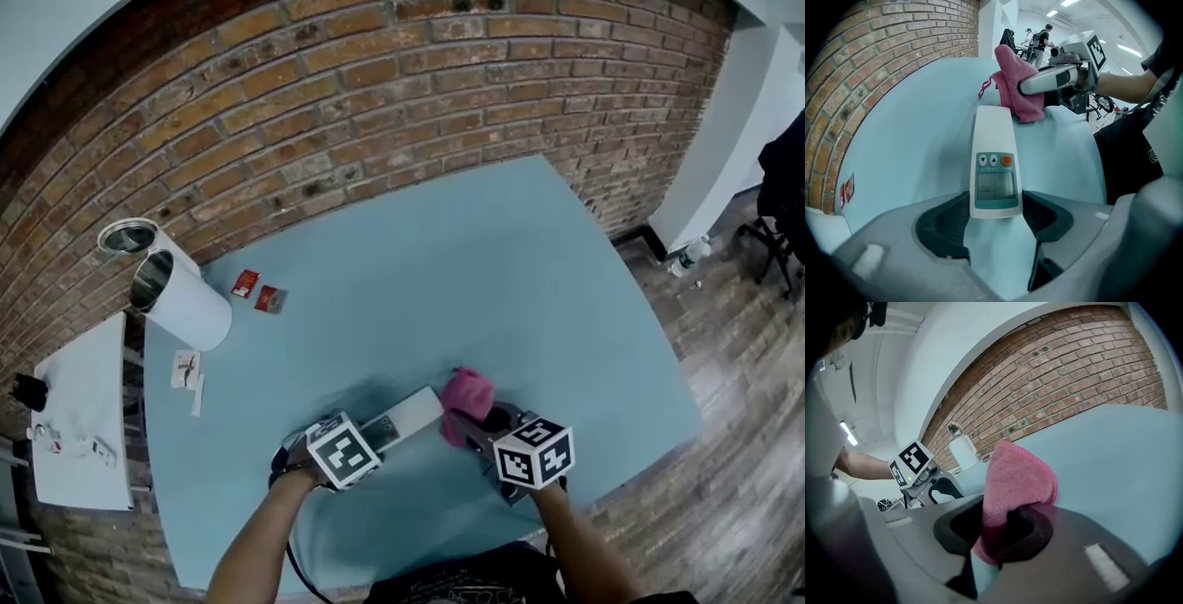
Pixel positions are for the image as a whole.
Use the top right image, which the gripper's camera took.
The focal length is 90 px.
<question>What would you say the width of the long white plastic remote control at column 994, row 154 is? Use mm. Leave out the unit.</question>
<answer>52</answer>
